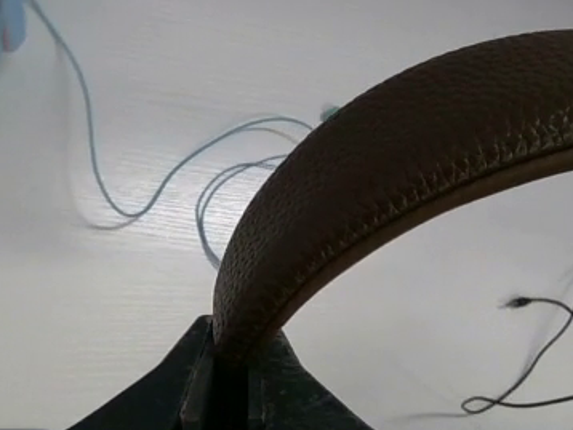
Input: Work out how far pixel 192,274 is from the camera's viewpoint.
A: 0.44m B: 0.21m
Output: A
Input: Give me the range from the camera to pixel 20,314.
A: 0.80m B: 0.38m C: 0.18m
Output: B
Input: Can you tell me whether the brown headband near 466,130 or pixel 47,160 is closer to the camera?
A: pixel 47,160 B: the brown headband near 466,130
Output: B
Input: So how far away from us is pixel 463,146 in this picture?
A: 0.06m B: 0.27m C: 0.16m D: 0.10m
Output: D
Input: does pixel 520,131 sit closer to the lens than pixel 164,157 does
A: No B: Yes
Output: B
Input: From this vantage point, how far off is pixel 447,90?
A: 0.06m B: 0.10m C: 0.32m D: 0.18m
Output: B
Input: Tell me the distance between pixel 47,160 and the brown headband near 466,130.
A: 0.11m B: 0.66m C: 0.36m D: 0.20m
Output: C
